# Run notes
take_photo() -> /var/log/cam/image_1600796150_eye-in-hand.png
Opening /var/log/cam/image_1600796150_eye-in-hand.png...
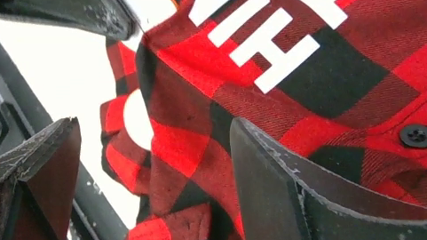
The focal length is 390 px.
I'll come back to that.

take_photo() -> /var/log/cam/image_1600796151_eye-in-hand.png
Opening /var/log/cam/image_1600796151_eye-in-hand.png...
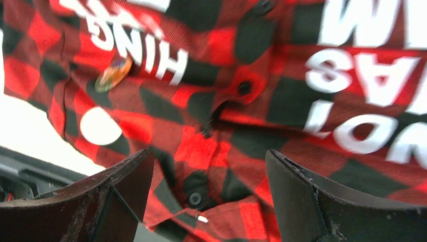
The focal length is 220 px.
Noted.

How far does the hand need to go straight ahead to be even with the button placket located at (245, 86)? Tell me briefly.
Close to 4.9 cm.
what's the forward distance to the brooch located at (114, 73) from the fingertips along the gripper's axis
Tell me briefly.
Estimated 8.9 cm.
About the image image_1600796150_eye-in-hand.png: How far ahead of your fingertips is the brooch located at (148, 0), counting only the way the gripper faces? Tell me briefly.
About 7.8 cm, forward only.
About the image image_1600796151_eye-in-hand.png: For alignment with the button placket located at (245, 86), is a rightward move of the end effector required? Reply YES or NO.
YES
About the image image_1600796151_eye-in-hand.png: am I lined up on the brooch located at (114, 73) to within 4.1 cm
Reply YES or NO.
NO
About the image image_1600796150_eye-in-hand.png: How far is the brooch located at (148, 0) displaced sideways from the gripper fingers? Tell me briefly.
Probably 0.3 cm left.
